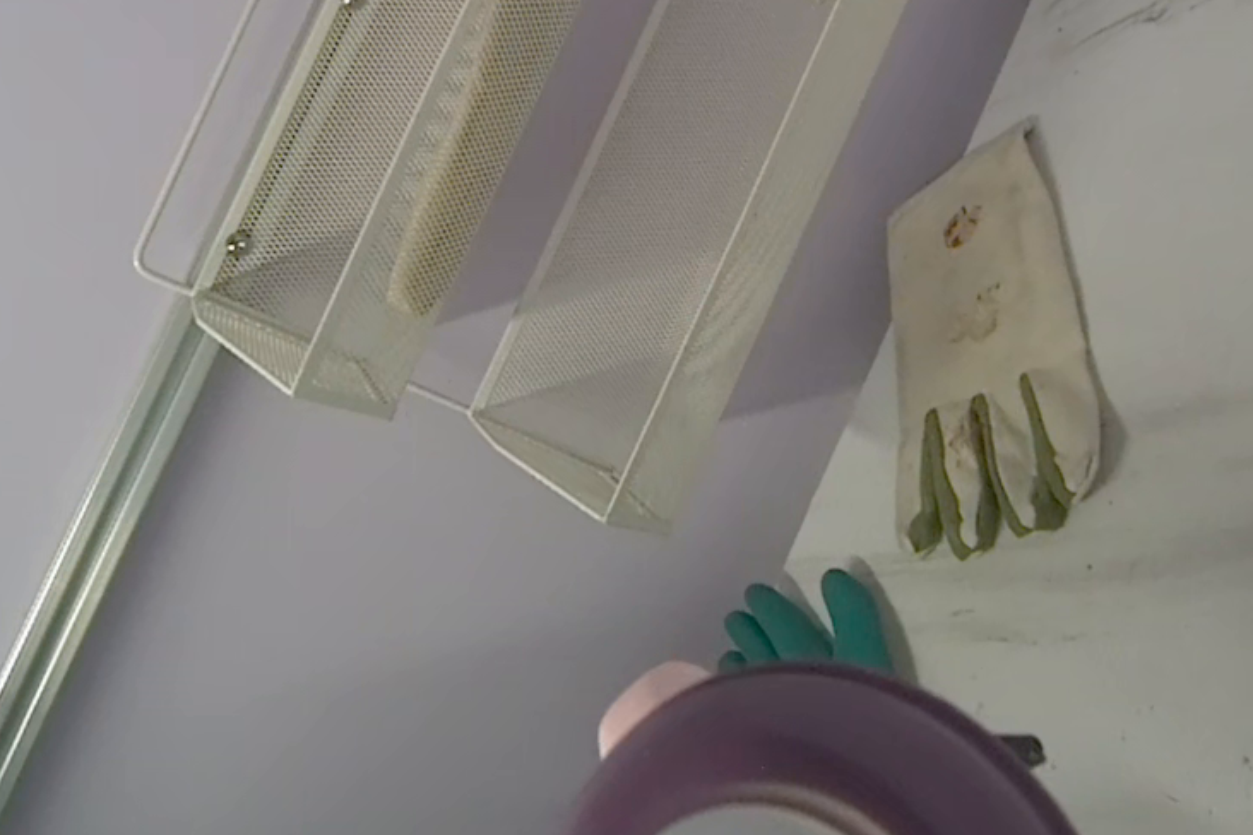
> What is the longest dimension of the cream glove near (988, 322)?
Roughly 0.237 meters
